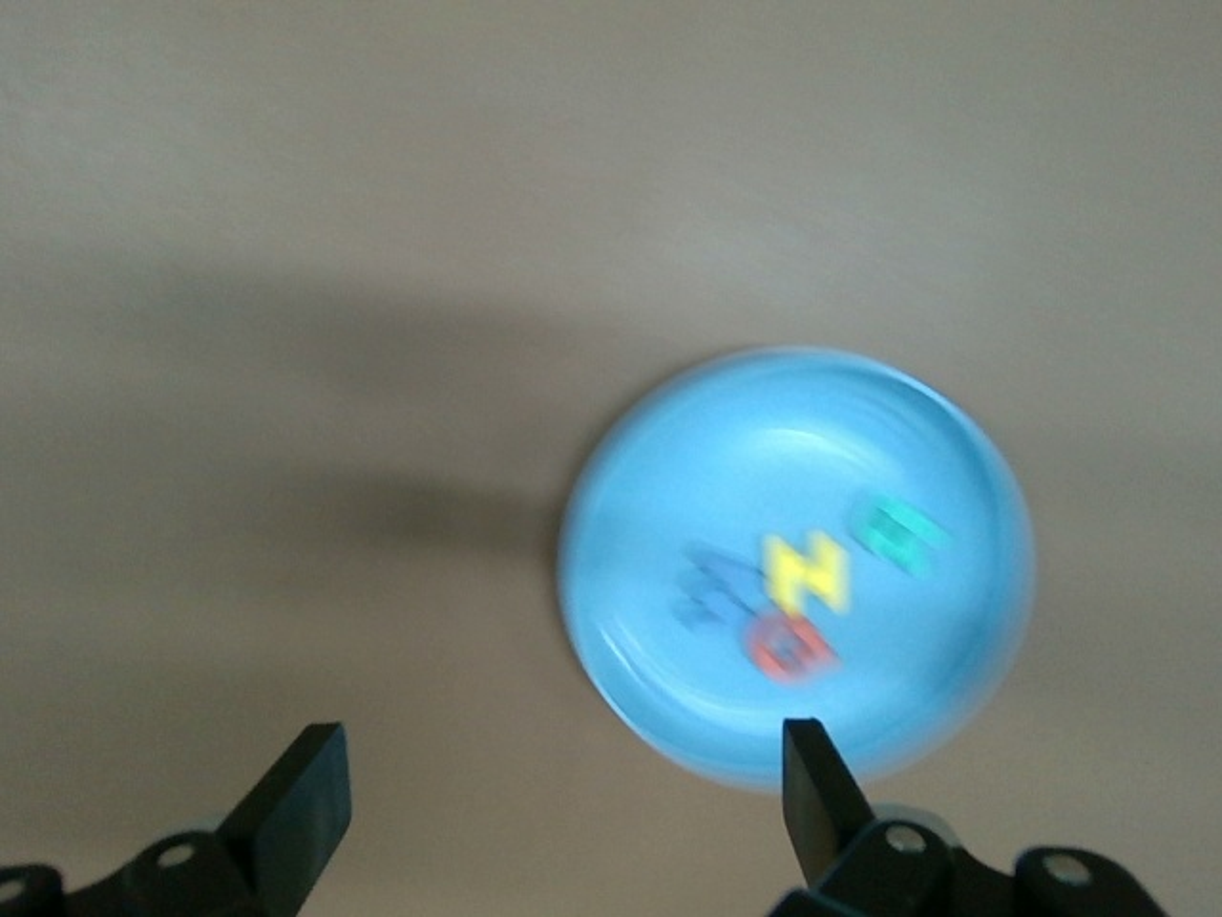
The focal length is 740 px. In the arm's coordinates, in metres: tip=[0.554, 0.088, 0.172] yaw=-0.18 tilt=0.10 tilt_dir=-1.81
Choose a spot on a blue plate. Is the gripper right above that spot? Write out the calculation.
Blue plate: at (764, 423)
Spot straight below the gripper: (588, 522)
Offset right in the picture ≈ 0.077 m
Offset up in the picture ≈ 0.040 m
Picture right, in the arm's axes = (cos(yaw), sin(yaw)) = (cos(-0.18), sin(-0.18)) = (0.984, -0.179)
Picture up, in the arm's axes = (-sin(yaw), cos(yaw)) = (0.179, 0.984)
Move = offset right × picture right + offset up × picture up = 0.077 × (0.984, -0.179) + 0.040 × (0.179, 0.984) = (0.083, 0.026) m
Target = tip + move = (0.554, 0.088) + (0.083, 0.026) = (0.637, 0.114) m
Distance to move = √(0.083² + 0.026²) = 0.087 m
Lined up (within 0.02 m)? 0.087 ≥ 0.02, so no
